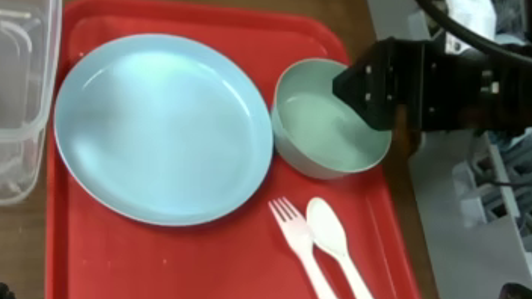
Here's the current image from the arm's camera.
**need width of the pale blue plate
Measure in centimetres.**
The pale blue plate has a width of 18.5 cm.

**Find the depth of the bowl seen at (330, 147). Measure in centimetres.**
In camera coordinates, the bowl seen at (330, 147) has a depth of 48.1 cm.

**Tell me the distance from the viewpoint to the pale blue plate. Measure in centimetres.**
The pale blue plate lies at roughly 43.2 cm from the camera.

